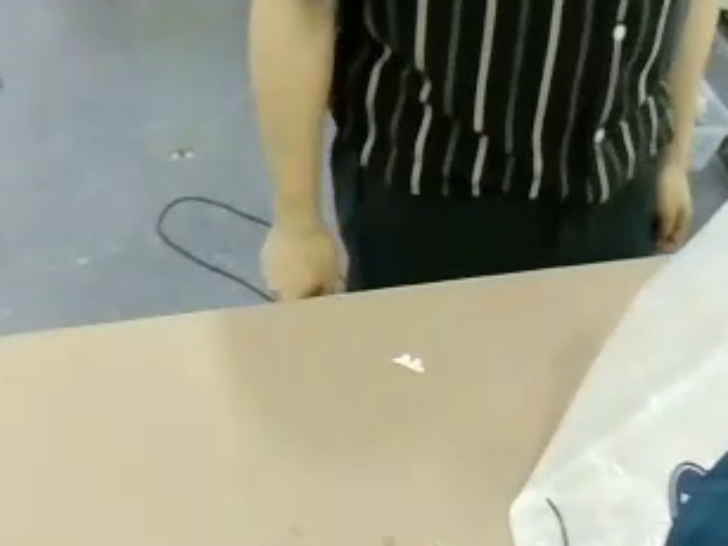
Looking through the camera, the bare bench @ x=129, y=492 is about 0.50 m away.
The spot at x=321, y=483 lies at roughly 0.53 m from the camera.
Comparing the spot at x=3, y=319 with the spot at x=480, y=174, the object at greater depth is the spot at x=3, y=319.
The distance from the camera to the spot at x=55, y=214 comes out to 1.77 m.
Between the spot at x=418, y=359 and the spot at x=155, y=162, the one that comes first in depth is the spot at x=418, y=359.
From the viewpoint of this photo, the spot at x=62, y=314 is 1.62 m away.
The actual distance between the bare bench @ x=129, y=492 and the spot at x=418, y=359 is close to 0.22 m.
